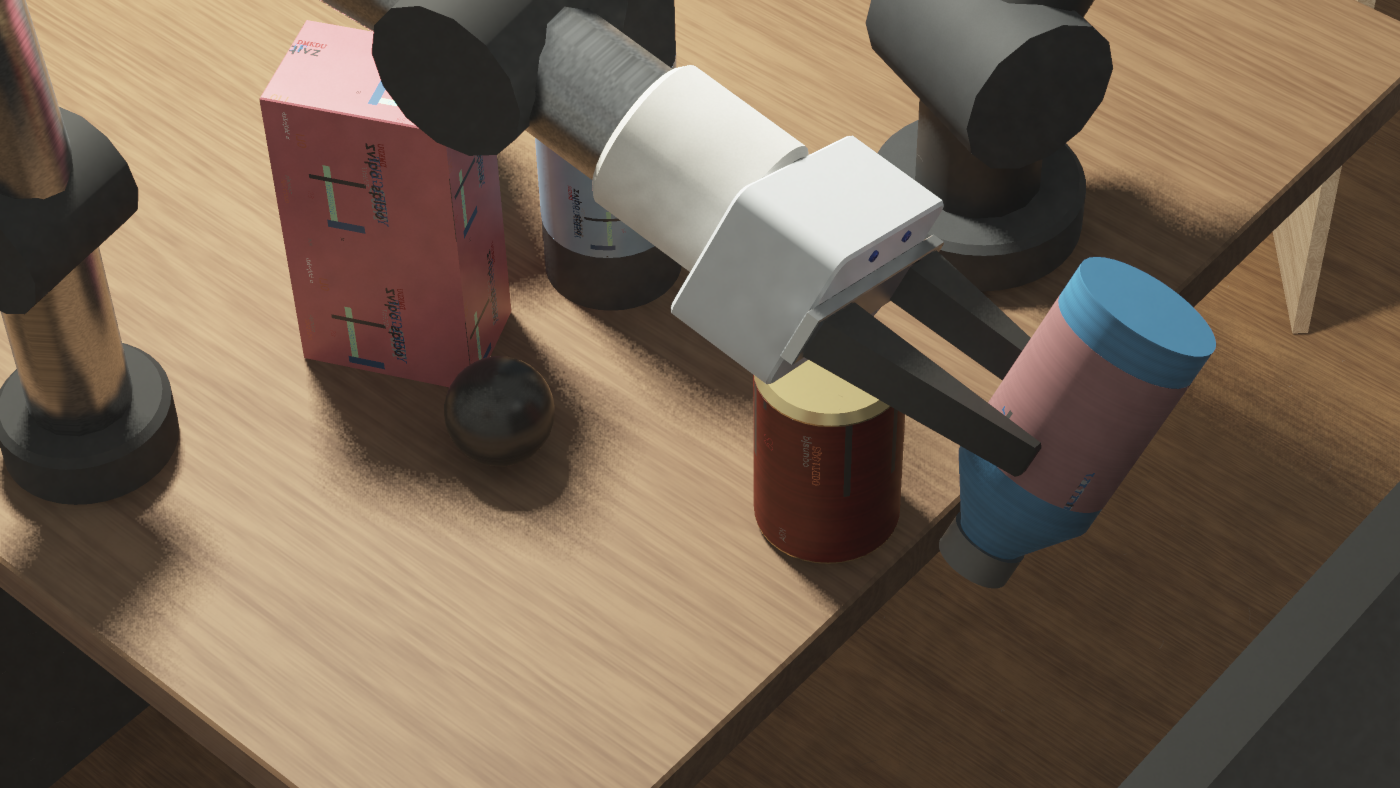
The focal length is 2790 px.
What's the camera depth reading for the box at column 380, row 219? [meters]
1.40
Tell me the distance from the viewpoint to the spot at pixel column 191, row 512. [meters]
1.43
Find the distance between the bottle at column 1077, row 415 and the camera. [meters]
1.00
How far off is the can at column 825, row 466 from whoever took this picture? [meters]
1.34
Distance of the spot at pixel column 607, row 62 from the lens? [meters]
1.06
